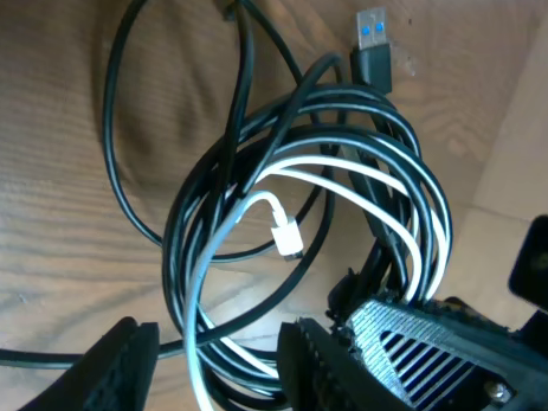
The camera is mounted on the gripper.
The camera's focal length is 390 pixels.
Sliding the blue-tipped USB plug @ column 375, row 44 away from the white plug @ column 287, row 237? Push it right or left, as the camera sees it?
right

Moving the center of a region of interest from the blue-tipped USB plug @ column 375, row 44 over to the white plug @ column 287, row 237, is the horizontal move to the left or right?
left

